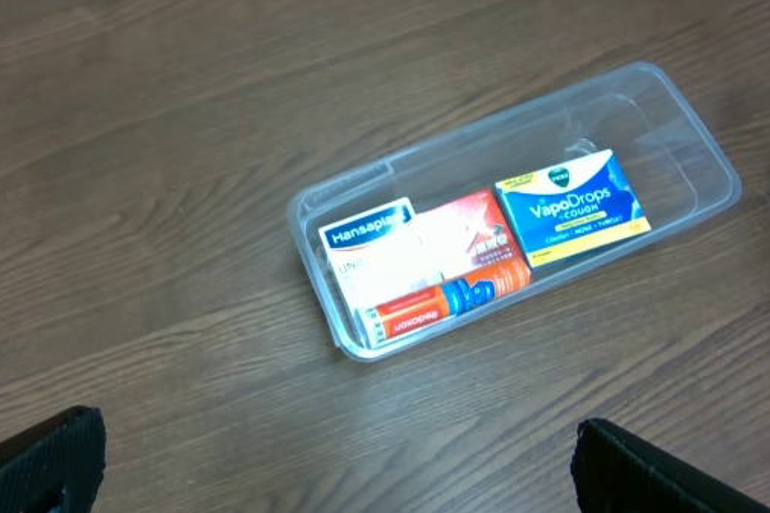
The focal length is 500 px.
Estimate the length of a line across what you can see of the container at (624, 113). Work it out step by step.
Physical size ≈ 31.9 cm
Edge pixels: (313, 285), (705, 128)
Apparent size = sqrt((705 - 313)^2 + (285 - 128)^2) = 422 px
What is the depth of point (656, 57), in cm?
50.8
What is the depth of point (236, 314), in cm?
43.5
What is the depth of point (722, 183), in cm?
36.6
